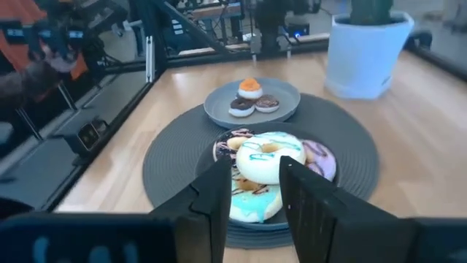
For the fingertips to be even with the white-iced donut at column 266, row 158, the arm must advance 14.2 centimeters.
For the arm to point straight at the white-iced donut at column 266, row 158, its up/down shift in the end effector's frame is 6.5 centimeters down.
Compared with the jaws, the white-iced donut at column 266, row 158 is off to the right.
